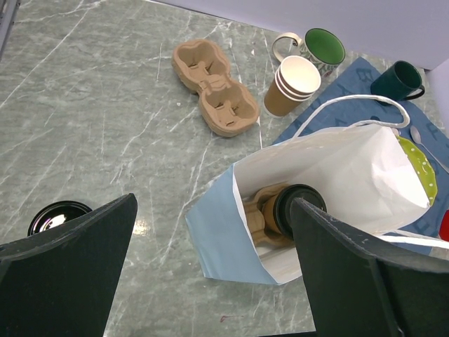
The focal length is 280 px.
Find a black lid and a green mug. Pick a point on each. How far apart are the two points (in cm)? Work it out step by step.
Black lid: pixel (59, 212), depth ~ 39.6 cm
Green mug: pixel (401, 80), depth ~ 73.1 cm
Gap across the image ~ 77.9 cm
Depth gap = 73.1 - 39.6 = 33.5 cm
Distance = sqrt(gap across the image**2 + depth gap**2) = sqrt(77.9**2 + 33.5**2) = 84.8 cm
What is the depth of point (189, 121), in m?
0.561
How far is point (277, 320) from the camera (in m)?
0.473
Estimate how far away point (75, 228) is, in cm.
9.5
